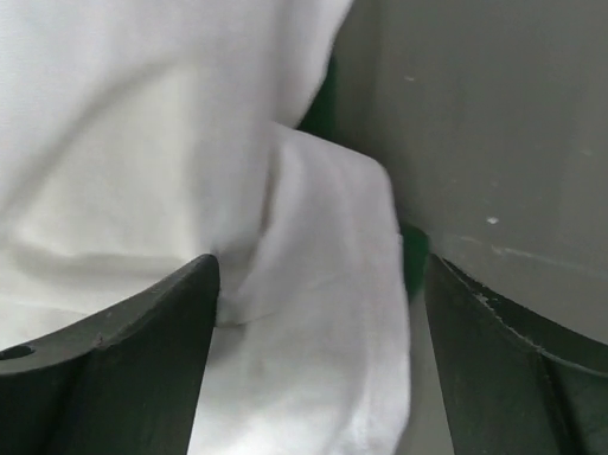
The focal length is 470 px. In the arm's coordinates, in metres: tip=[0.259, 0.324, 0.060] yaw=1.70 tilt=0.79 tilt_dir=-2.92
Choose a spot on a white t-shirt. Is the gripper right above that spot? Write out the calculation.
White t-shirt: pixel (133, 90)
Where the gripper would land: (325, 254)
Error right in the picture ≈ -0.057 m
Error up in the picture ≈ 0.055 m
Picture right, in the arm's axes = (cos(yaw), sin(yaw)) = (cos(1.70), sin(1.70)) = (-0.129, 0.992)
Picture up, in the arm's axes = (-sin(yaw), cos(yaw)) = (-0.992, -0.129)
Move = error right * picture right + error up * picture up = -0.057 * (-0.129, 0.992) + 0.055 * (-0.992, -0.129) = (-0.047, -0.064) m
Target = tip + move = (0.259, 0.324) + (-0.047, -0.064) = (0.212, 0.260) m
Distance to move = sqrt((-0.047)^2 + (-0.064)^2) = 0.079 m
Lined up (within 0.02 m)? 0.079 >= 0.02, so no
